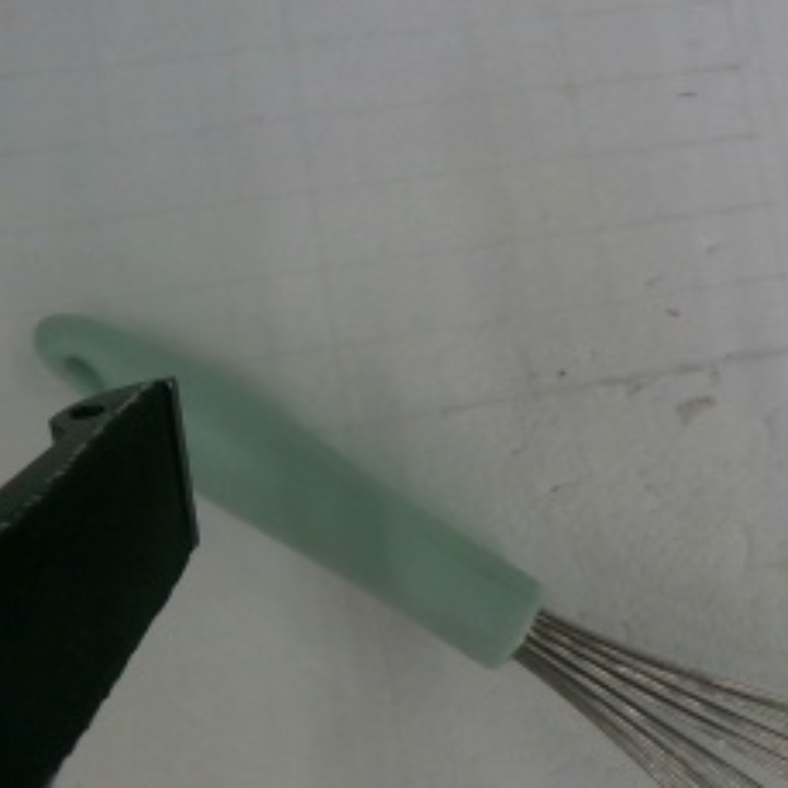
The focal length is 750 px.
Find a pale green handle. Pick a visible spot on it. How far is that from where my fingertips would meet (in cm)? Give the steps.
Where the fingertips would meet: pixel (522, 418), depth ≈ 11.2 cm
Pale green handle: pixel (270, 473), depth ≈ 17.4 cm
Forward = object depth − fingertip depth = 17.4 − 11.2 = 6.2 cm
Right of the fingertips ≈ -5.4 cm
Down from the fingertips ≈ 1.6 cm
Distance = √(forward² + right² + down²) = √(6.2² + (-5.4)² + 1.6²) = 8.4 cm
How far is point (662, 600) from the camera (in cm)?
18.6
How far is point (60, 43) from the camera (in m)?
0.181
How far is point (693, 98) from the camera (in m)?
0.198
